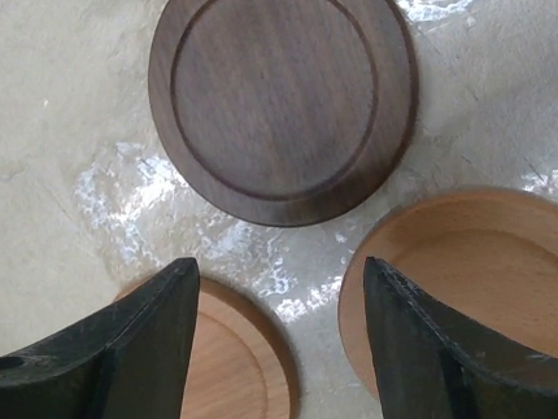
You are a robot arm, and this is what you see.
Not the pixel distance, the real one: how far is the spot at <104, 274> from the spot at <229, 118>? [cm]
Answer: 9.4 centimeters.
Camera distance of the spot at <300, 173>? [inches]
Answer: 6.5 inches.
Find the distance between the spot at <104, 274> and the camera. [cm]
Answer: 21.6 centimeters.
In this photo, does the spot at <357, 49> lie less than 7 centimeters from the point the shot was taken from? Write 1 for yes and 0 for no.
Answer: 0
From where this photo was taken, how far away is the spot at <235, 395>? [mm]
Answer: 202 millimeters.
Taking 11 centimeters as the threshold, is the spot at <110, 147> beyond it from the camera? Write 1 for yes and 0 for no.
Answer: 1
